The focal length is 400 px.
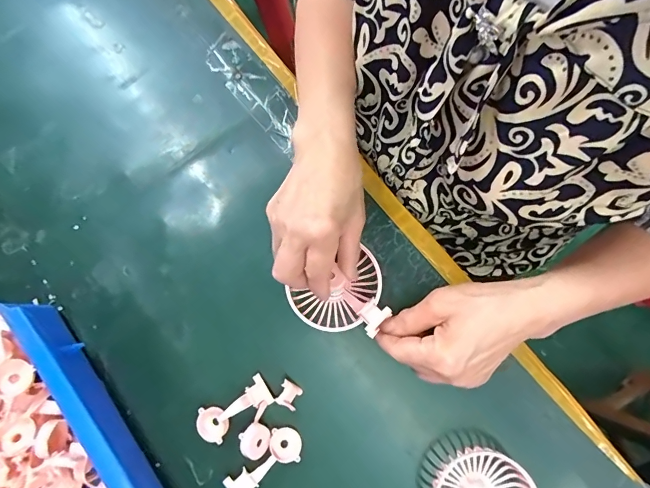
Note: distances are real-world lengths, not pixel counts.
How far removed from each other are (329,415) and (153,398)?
0.555 feet

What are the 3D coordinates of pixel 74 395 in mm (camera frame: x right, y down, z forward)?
(-218, 132, 345)

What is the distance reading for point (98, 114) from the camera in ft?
1.419

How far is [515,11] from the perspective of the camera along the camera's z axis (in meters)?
0.207

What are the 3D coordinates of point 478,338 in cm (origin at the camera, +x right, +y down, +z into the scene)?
(12.0, 7.3, 30.9)

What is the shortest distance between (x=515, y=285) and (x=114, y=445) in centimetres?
37.2

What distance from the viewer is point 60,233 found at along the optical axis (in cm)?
41.3

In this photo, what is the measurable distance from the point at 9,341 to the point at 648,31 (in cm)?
48.0

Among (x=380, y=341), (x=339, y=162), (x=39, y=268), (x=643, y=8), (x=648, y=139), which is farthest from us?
(x=39, y=268)

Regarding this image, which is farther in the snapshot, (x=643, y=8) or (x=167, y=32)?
(x=167, y=32)

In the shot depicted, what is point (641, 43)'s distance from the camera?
18.0 centimetres

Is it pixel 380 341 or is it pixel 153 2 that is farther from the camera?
pixel 153 2

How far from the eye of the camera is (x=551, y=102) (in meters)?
0.223

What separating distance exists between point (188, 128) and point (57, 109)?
14.8 centimetres

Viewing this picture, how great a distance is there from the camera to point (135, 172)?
42.0 cm

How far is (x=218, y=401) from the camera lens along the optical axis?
379 millimetres

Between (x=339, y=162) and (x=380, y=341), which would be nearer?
(x=339, y=162)

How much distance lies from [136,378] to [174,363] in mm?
39

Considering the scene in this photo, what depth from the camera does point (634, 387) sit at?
0.961 meters

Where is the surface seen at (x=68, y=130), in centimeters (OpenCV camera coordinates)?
(-27.9, -12.3, 43.3)

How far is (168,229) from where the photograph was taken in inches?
16.28

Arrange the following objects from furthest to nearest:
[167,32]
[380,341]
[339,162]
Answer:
[167,32] > [380,341] > [339,162]

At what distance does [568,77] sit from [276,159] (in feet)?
0.933
